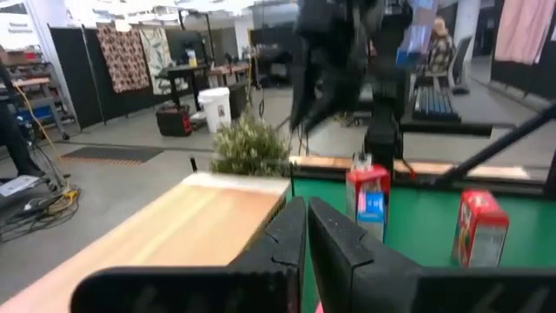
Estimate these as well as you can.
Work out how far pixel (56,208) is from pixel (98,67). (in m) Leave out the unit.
3.39
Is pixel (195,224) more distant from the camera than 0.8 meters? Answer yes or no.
no
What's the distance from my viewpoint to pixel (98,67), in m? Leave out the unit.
4.91
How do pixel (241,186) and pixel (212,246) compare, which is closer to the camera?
pixel (212,246)
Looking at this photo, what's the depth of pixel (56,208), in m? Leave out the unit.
2.50
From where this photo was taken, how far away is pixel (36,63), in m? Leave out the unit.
4.21
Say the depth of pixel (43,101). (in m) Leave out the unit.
4.15
